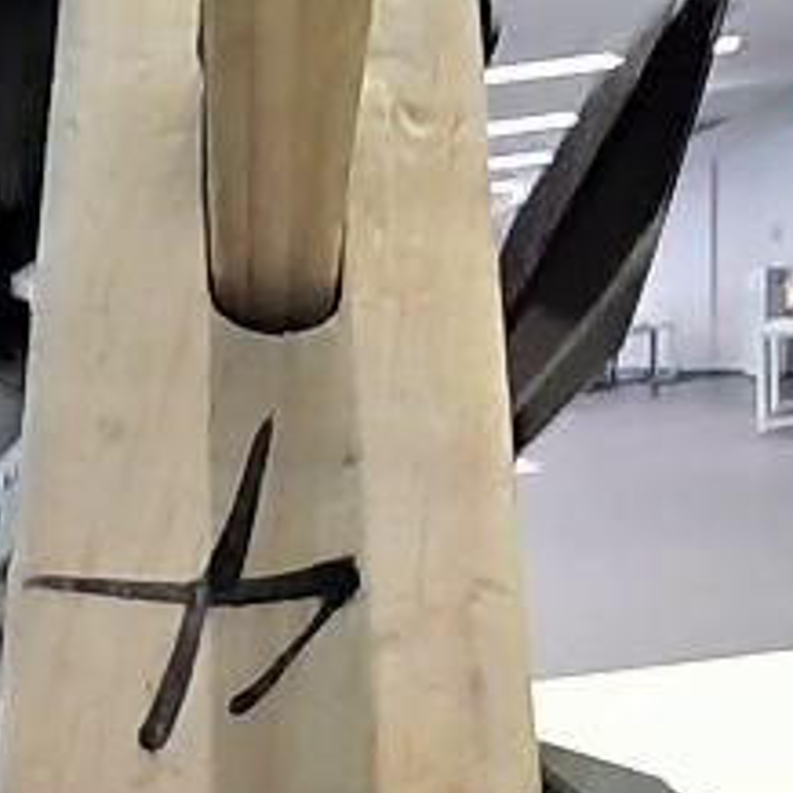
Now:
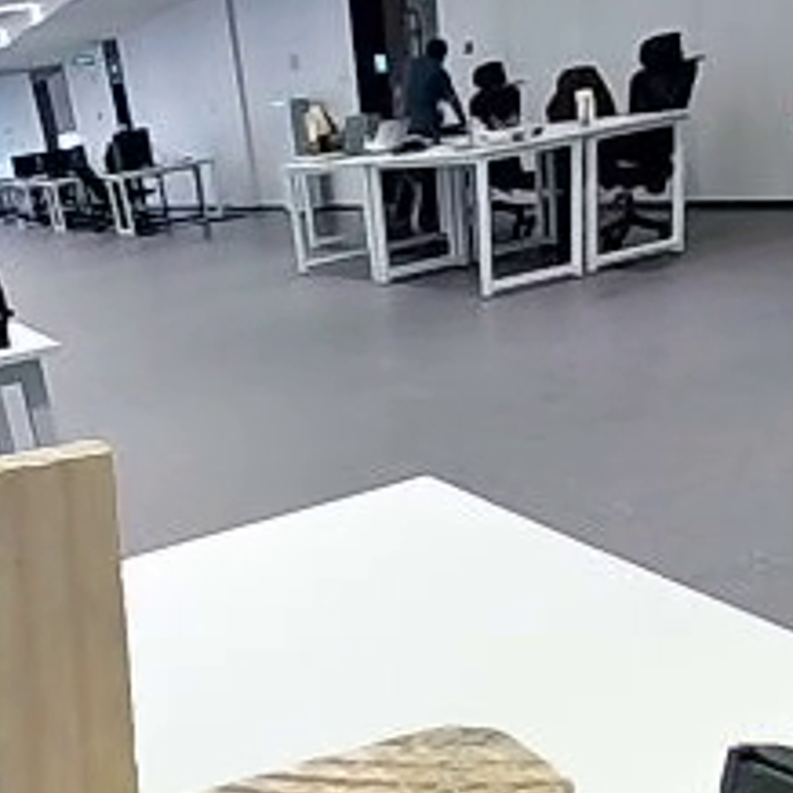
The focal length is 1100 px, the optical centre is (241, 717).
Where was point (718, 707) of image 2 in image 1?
out of view
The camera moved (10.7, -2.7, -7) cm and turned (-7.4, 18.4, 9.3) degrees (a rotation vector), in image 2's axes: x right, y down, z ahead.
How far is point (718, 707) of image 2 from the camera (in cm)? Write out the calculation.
In image 1: out of view, so can't triangulate
Depth by eye ≈ 56.0 cm
